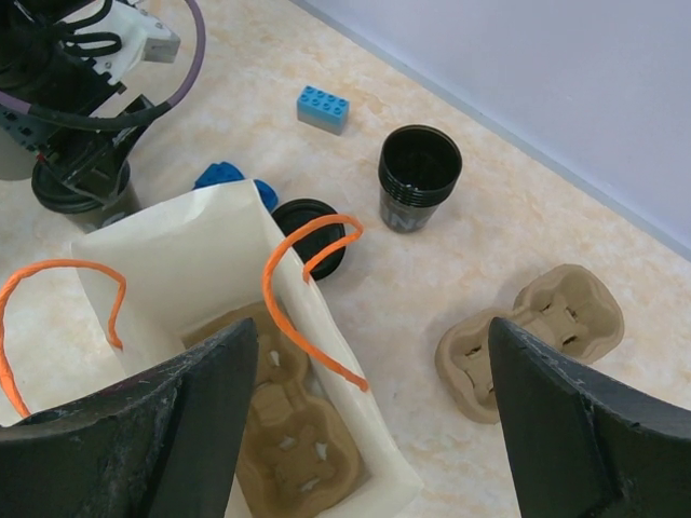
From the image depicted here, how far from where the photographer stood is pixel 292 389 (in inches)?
19.17

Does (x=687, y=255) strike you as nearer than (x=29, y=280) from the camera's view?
No

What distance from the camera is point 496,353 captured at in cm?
13.6

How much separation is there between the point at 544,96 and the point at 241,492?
0.600 metres

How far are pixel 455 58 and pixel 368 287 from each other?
0.367 m

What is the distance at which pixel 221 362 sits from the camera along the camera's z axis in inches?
4.55

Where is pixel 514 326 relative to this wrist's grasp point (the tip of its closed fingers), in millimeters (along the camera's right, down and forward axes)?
(39, -2, -18)

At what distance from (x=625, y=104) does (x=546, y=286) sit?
25.7 centimetres

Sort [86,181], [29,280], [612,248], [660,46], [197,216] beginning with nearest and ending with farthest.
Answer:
[197,216]
[86,181]
[660,46]
[29,280]
[612,248]

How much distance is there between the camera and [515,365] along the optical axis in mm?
116

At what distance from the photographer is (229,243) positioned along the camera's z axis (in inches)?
13.49

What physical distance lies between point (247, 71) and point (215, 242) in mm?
451

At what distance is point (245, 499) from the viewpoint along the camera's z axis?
438 millimetres

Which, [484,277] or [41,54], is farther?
[484,277]

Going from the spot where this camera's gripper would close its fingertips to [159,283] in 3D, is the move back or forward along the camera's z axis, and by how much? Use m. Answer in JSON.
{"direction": "forward", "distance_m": 0.196}

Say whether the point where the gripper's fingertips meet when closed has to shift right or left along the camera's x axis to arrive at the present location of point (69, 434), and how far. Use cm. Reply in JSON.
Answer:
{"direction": "left", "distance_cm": 4.5}

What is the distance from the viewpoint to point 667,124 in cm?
53.2

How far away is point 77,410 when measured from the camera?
3.24 inches

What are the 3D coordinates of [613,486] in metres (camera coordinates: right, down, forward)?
(0.040, 0.034, 0.066)

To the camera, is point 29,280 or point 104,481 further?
point 29,280

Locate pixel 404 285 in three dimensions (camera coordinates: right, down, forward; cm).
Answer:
(7.4, 3.3, 57.3)

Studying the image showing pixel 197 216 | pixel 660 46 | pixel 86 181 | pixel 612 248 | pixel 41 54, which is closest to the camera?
pixel 197 216

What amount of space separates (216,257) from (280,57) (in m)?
0.471

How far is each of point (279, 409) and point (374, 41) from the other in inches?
22.62

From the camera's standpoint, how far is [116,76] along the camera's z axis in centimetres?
40.5

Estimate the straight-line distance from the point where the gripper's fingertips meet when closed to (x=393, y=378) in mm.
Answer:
397

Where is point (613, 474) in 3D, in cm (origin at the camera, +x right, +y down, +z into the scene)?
(4.1, 3.3, 6.6)
